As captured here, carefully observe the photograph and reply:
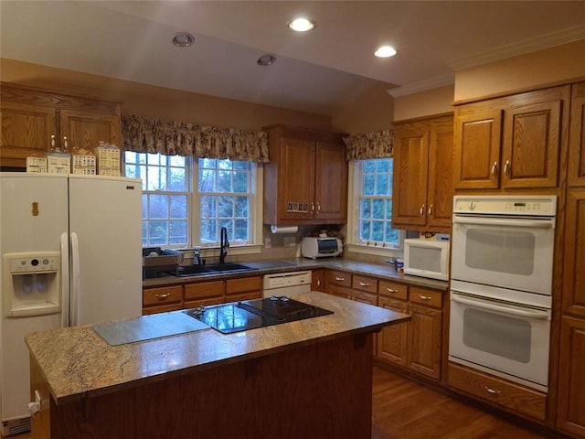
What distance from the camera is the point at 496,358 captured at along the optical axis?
292 centimetres

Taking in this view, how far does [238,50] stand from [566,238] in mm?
2861

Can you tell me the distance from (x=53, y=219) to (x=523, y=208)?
9.85 ft

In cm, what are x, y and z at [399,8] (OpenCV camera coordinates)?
(57, -112, 223)

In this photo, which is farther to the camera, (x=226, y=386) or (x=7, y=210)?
(x=7, y=210)

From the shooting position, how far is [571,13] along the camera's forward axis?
7.57ft

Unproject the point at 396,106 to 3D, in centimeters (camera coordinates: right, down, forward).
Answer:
(98, -107, 396)

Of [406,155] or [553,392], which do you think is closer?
[553,392]

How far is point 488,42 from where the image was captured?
2.73 meters

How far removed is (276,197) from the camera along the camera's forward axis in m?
4.36

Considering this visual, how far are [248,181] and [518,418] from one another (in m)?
3.19

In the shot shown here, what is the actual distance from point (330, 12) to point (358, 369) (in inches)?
77.6

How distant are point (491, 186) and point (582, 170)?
0.55m

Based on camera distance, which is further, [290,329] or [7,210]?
[7,210]

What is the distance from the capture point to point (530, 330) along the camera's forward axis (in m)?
2.75

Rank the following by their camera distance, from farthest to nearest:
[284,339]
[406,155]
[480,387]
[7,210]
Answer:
[406,155] → [480,387] → [7,210] → [284,339]

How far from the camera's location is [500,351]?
9.53 feet

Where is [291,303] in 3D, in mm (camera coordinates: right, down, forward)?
(-8, 498, 2500)

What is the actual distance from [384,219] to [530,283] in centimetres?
195

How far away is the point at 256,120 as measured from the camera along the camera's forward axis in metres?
4.52

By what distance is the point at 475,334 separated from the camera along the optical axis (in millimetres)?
3035

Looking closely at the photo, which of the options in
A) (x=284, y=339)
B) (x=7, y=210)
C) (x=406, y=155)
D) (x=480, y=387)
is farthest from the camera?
(x=406, y=155)

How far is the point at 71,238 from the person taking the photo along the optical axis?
2613 mm
